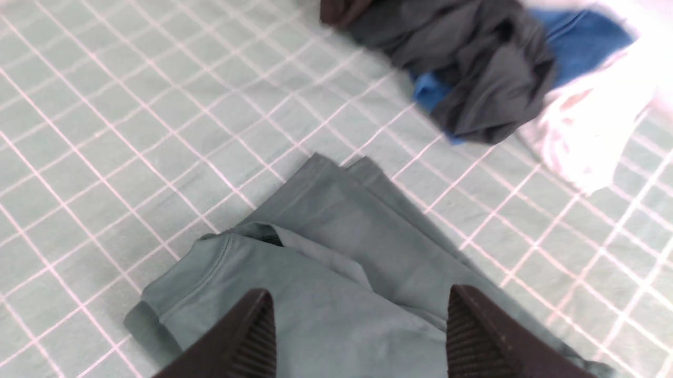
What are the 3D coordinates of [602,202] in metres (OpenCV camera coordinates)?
(0.259, 0.005, 0.485)

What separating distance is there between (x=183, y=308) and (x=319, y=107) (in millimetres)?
260

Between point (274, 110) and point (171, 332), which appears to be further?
point (274, 110)

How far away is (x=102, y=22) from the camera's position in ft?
1.805

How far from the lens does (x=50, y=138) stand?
0.467 m

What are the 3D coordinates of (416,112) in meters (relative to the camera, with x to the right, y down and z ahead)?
(0.077, -0.093, 0.522)

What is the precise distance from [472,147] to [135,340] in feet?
1.199

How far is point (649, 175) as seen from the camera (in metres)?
0.508

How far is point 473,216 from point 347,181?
5.00 inches

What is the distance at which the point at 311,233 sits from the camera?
436 millimetres

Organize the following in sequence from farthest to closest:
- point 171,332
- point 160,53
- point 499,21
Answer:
1. point 160,53
2. point 499,21
3. point 171,332

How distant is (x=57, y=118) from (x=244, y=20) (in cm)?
23.3

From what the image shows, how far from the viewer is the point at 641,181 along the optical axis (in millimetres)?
502

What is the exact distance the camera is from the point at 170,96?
0.506m

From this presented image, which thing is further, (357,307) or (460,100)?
(460,100)

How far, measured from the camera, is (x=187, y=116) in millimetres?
494

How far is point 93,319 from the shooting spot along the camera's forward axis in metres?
0.386

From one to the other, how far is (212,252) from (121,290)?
0.097m

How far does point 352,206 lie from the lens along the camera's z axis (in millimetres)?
451

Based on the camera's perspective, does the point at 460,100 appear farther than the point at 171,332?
Yes

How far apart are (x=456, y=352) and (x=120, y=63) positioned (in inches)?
20.72

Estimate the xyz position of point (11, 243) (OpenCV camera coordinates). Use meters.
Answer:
(-0.288, 0.039, 0.411)

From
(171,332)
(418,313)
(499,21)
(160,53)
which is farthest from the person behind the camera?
(160,53)
